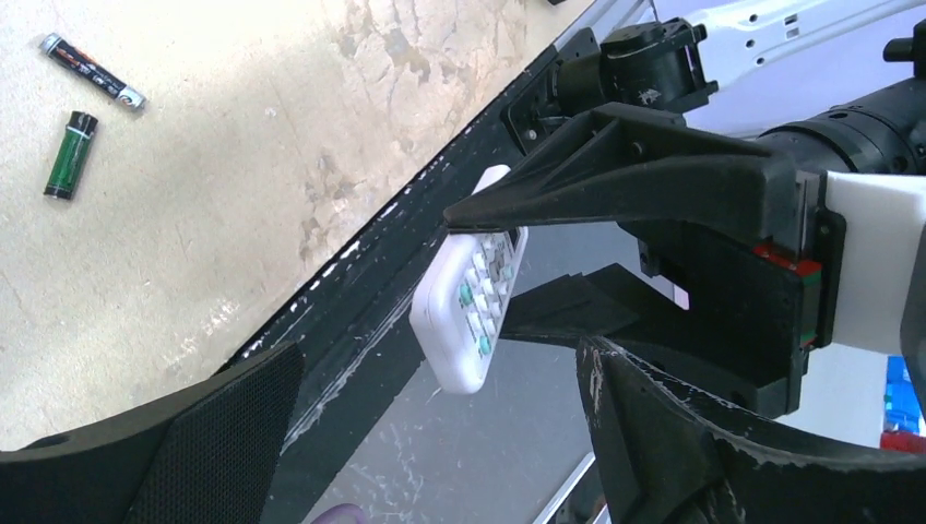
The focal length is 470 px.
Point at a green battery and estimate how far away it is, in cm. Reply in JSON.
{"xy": [82, 124], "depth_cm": 22.1}
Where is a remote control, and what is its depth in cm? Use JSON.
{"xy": [464, 288], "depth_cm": 17.2}
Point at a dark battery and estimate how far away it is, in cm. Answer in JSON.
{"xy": [56, 48], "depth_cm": 21.6}
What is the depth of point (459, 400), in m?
0.409
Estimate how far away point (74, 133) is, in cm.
22.0
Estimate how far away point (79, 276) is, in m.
0.229
